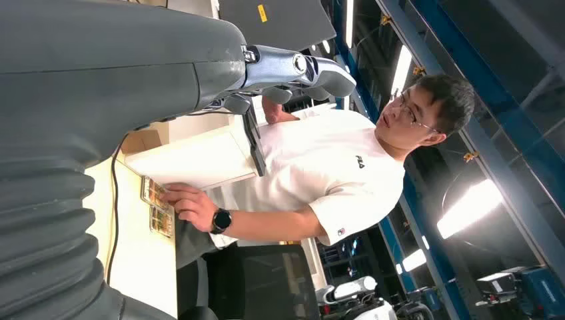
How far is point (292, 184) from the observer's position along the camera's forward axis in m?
0.776
